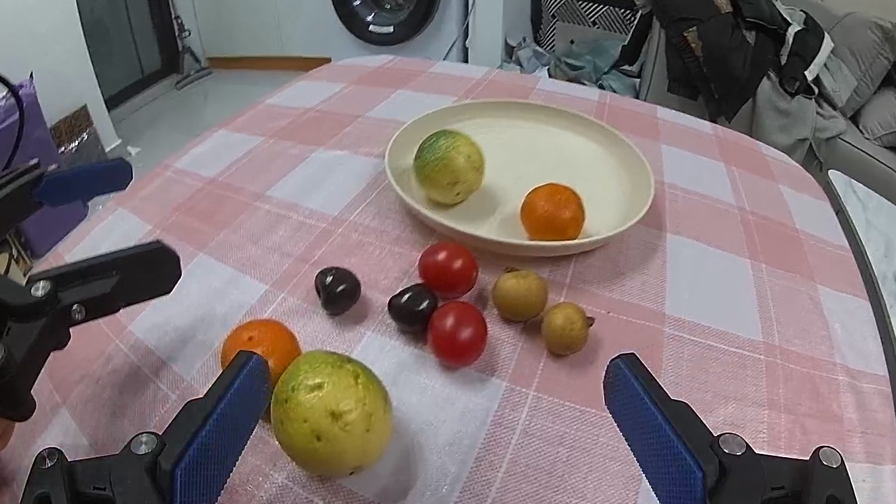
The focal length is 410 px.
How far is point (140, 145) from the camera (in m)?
1.357
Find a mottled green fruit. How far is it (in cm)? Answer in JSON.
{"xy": [448, 166], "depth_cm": 23.9}
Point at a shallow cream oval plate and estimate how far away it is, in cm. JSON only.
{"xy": [551, 133], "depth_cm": 33.5}
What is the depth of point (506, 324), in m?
0.202
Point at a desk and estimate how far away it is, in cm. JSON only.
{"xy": [715, 290], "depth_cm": 20.9}
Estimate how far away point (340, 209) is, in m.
0.275
